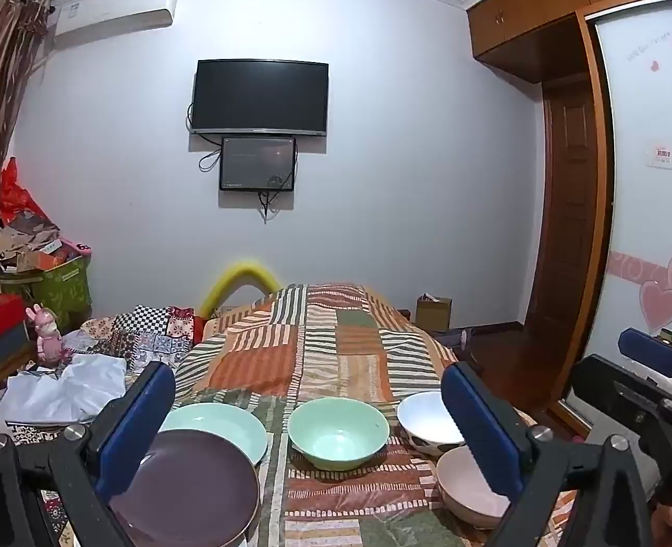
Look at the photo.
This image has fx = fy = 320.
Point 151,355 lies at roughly 0.966 m from the camera.
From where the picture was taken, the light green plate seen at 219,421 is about 0.460 m away.
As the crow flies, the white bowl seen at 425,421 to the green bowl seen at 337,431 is 0.154 m.
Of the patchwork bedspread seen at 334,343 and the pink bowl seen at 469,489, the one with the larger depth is the patchwork bedspread.
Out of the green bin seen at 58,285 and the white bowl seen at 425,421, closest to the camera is the white bowl.
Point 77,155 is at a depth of 1.336 m.
